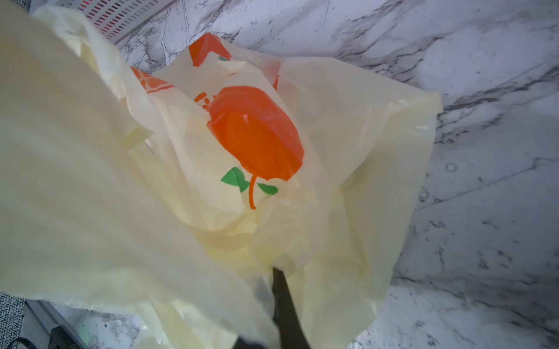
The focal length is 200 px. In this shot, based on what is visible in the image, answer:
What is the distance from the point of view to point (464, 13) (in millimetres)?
134

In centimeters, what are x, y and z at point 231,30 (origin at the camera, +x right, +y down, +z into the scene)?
(-5.2, -16.5, 24.9)

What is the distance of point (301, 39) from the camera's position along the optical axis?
197mm

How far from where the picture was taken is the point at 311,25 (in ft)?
0.632

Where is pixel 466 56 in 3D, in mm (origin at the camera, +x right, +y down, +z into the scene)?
(131, -70, 131)

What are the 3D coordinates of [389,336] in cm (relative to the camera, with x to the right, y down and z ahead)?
(7.8, 10.4, 13.0)

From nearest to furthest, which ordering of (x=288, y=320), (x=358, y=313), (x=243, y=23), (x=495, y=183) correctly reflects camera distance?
(x=288, y=320), (x=495, y=183), (x=358, y=313), (x=243, y=23)

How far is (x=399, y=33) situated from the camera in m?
0.153

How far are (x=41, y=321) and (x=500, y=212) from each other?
2.220 ft

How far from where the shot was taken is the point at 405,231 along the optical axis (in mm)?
134

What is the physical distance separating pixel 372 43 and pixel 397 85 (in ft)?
0.145

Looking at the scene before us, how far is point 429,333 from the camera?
0.121 meters

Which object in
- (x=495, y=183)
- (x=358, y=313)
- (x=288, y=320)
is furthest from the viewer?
(x=358, y=313)

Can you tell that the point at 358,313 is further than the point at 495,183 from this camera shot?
Yes

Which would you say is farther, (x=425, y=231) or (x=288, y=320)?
(x=425, y=231)

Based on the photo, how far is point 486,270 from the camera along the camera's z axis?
113 mm

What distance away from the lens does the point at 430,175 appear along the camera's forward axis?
13.1 centimetres

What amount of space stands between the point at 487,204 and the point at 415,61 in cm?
10.1

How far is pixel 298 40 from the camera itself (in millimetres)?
198

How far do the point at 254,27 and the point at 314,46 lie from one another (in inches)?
3.40

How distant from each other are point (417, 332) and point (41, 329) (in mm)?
611

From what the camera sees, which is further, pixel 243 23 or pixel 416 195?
pixel 243 23

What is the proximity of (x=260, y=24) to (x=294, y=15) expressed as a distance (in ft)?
0.144
